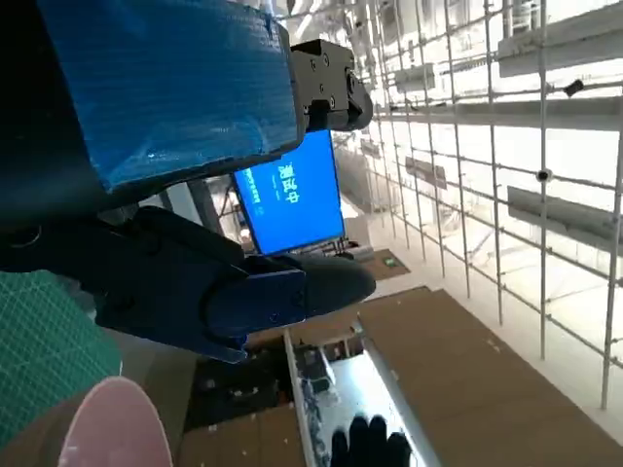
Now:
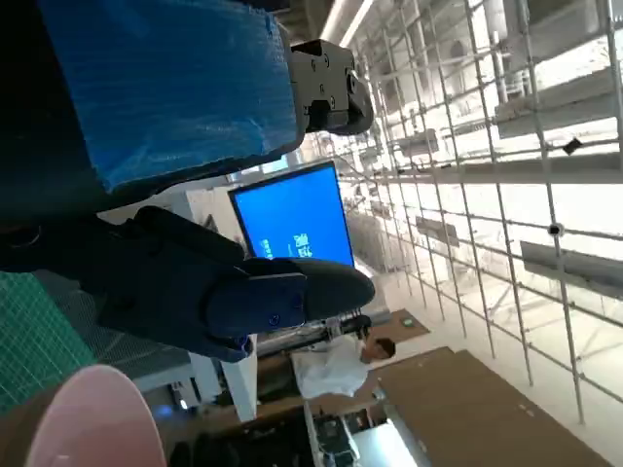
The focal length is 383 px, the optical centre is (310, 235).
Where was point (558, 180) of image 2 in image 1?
[554, 124]
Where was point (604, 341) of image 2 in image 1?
[573, 285]
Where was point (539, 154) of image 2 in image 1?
[539, 95]
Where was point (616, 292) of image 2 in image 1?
[593, 240]
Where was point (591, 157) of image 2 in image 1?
[591, 100]
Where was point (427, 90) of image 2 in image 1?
[429, 20]
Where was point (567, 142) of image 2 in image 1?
[569, 83]
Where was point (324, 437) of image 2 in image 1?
[303, 365]
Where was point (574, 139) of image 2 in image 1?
[577, 80]
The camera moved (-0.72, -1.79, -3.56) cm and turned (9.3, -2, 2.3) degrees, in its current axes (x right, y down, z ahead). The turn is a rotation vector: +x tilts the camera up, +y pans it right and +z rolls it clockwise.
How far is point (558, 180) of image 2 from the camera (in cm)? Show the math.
Same point in image 1: (554, 124)
Lens distortion: small
With the camera's turn undone = (554, 124) rotated by (-9.3, 2, -2.3) degrees = (561, 177)
Disparity in x = 561 - 558 = 3 px, too small to triangulate
Depth ~ 262.2 cm
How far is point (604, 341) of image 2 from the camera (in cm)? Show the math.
Same point in image 1: (573, 285)
Lens distortion: small
With the camera's turn undone = (573, 285) rotated by (-9.3, 2, -2.3) degrees = (606, 341)
Disparity in x = 606 - 604 = 2 px, too small to triangulate
Depth ~ 266.0 cm
